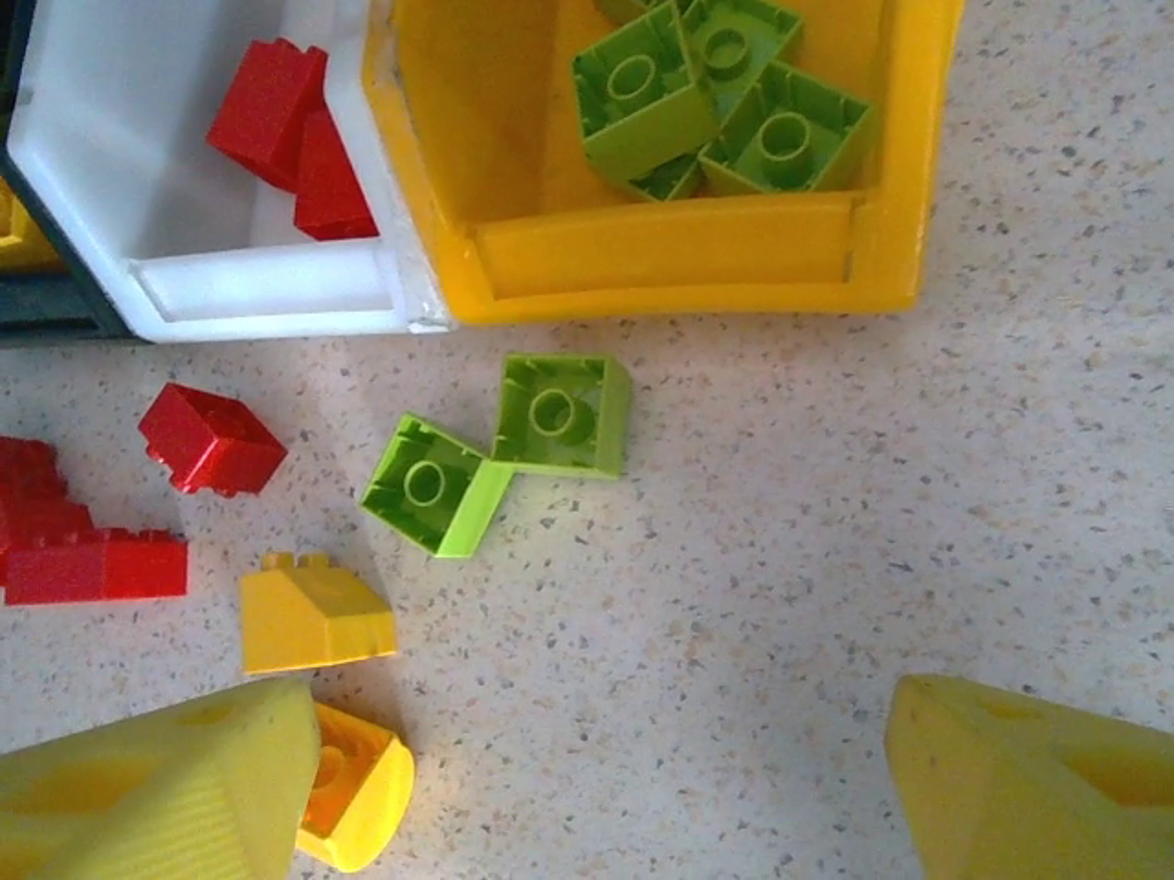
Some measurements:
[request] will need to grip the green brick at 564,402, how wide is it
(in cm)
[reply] About 3.5 cm across.
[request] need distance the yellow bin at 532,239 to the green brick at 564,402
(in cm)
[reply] It's about 4.5 cm.
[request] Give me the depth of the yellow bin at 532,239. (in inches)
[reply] The camera is 7.0 in from the yellow bin at 532,239.
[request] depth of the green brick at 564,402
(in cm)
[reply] 20.0 cm, roughly.
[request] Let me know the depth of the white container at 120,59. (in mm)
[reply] 221 mm.
